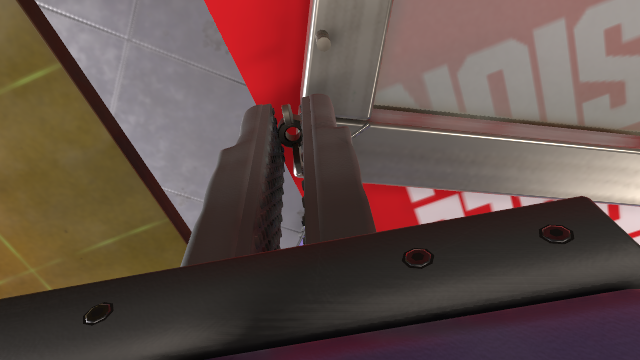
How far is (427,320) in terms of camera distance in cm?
6.1

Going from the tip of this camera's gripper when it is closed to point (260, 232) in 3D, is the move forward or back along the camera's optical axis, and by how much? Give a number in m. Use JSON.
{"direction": "back", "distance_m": 0.072}

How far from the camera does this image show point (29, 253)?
0.29m

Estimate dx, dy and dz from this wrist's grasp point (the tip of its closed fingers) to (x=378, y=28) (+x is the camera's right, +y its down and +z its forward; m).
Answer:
(0.037, -0.047, 0.022)

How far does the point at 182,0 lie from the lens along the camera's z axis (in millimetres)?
1120

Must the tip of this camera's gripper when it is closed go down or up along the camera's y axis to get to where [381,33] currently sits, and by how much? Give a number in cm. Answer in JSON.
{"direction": "up", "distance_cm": 4.5}

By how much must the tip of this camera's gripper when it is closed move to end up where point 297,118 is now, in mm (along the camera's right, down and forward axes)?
(2, -3, -5)

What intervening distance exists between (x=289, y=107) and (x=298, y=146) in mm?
18

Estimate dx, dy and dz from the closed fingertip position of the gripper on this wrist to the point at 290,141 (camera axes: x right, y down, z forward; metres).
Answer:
(-0.001, 0.006, -0.002)

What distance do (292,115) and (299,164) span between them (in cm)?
1.9

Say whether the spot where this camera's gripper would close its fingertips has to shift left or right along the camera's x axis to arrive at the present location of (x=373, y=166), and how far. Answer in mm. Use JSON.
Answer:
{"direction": "right", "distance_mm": 39}

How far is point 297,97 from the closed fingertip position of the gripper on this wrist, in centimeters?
6.9

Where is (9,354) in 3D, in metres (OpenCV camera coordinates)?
(-0.046, 0.026, 0.067)

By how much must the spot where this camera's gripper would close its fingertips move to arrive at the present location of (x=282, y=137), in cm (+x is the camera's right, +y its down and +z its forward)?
(-0.4, 0.4, -0.4)

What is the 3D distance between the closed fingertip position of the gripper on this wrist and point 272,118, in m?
0.02

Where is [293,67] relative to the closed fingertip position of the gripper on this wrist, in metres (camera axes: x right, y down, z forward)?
(-0.003, -0.038, 0.057)

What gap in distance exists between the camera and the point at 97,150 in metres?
0.26

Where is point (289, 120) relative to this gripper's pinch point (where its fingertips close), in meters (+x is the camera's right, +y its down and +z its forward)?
(0.000, -0.001, -0.016)

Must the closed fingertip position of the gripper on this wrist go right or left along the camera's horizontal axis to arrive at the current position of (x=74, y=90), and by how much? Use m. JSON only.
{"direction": "left", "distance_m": 0.119}
